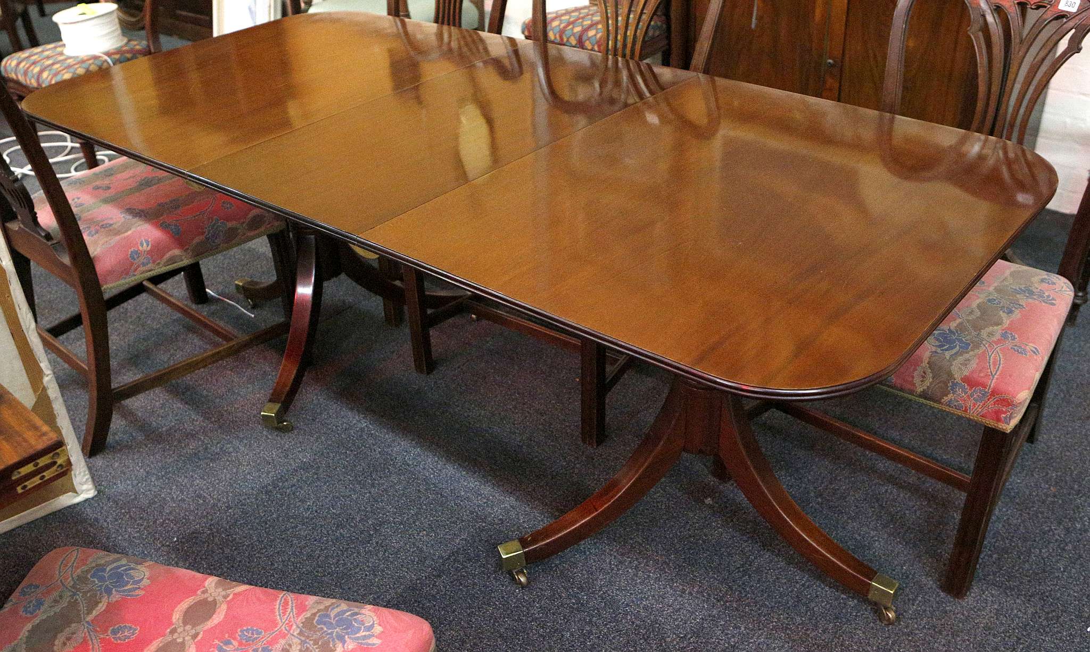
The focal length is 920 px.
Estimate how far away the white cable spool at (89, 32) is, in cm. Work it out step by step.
Endpoints: (61, 37), (119, 21)
Actual span ≈ 20.7 cm
Apparent span = √((119 − 61)² + (37 − 21)²) = 60 px
Depth = focal length × actual span / apparent span = 920 × 20.7 / 60 = 317.4 cm
